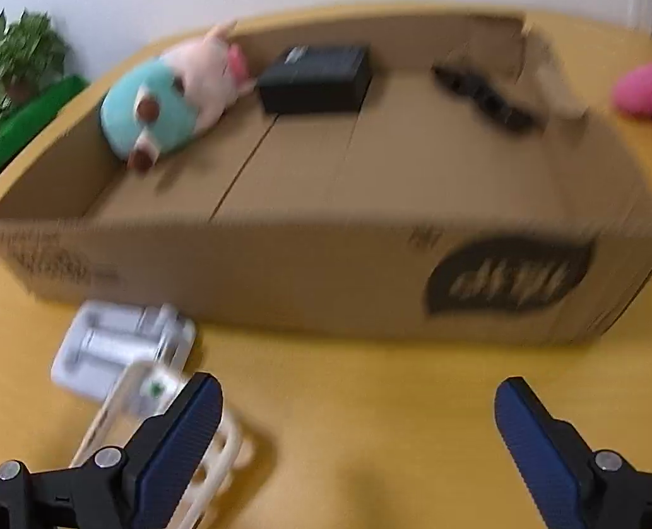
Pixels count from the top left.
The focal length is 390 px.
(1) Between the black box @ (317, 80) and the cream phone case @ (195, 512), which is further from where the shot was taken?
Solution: the black box
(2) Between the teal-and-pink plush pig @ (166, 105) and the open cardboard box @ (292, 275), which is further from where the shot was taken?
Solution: the teal-and-pink plush pig
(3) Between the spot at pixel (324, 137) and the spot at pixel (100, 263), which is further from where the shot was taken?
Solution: the spot at pixel (324, 137)
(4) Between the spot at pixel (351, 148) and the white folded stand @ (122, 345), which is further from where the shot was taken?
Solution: the spot at pixel (351, 148)
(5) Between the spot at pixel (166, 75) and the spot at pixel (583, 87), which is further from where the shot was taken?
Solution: the spot at pixel (583, 87)
